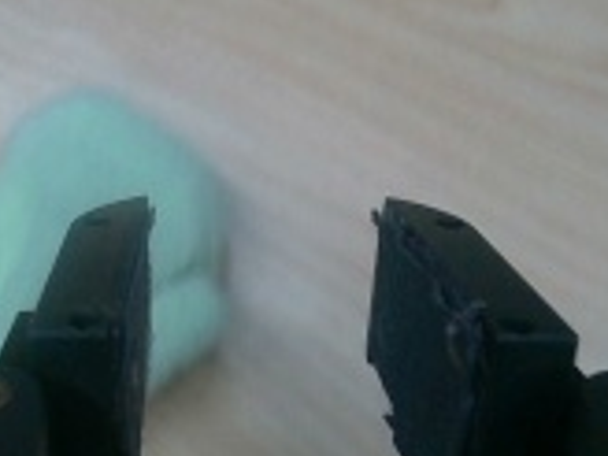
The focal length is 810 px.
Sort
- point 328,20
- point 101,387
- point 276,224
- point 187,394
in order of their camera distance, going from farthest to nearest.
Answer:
point 328,20, point 276,224, point 187,394, point 101,387

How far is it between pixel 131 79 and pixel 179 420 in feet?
0.359

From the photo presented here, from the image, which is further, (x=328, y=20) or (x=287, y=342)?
(x=328, y=20)

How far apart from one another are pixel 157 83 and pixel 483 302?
189 millimetres

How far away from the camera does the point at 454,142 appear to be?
248mm

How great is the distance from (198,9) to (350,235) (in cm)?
9.5

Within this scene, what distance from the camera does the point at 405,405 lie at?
0.298 feet

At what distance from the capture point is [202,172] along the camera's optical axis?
0.671ft

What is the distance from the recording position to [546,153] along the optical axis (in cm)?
24.9

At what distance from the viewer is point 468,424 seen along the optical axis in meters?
0.076

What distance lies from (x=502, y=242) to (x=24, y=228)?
0.426 feet

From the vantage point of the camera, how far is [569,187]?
0.244m

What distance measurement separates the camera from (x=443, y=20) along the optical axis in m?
0.271

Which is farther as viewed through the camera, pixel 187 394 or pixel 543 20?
pixel 543 20

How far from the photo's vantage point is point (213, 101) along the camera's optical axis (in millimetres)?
248

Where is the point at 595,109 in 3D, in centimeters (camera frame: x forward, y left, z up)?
(25.8, -8.6, 3.6)

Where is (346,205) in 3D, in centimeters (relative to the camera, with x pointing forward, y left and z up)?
(23.5, -1.1, 0.6)

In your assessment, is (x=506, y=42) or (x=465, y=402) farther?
(x=506, y=42)

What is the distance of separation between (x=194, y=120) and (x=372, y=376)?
9.3cm

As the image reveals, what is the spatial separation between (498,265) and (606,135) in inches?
7.20

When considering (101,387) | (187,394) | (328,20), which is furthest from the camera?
(328,20)

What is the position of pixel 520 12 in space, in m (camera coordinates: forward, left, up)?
(0.275, -0.069, 0.070)

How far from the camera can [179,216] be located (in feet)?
0.645
